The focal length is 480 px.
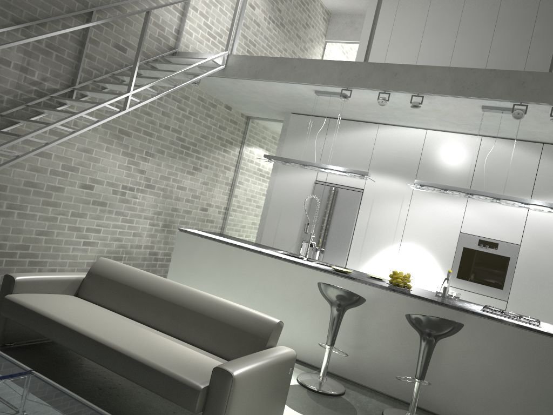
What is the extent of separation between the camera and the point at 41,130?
4.19m

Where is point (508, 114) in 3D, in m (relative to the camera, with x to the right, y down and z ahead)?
(2.45, -0.98, 5.06)

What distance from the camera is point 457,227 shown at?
20.1ft

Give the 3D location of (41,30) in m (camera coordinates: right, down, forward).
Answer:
(-2.44, -1.84, 4.97)

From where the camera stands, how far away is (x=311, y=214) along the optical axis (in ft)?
23.1

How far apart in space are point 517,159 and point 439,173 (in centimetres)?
93

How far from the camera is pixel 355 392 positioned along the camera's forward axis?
435 cm

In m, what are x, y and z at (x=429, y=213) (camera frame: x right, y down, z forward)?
(2.02, 0.07, 6.31)

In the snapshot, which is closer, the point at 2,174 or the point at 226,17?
the point at 2,174

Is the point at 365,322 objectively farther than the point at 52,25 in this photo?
No

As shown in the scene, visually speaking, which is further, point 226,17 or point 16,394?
point 226,17

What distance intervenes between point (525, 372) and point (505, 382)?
0.60 feet

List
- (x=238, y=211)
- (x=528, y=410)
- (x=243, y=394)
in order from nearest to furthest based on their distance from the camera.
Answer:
(x=243, y=394) < (x=528, y=410) < (x=238, y=211)

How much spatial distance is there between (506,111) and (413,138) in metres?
1.71

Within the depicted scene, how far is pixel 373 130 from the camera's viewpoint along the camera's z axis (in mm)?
6800

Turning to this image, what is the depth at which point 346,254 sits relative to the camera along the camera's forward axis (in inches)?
265

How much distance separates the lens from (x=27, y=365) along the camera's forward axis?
333 centimetres

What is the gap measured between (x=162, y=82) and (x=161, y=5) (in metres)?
0.84

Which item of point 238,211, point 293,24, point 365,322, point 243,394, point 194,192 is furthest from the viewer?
point 293,24

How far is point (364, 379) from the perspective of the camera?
4562 millimetres

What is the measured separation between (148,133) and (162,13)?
159 cm

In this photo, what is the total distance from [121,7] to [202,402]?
491cm

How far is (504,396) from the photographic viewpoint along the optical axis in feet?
13.2
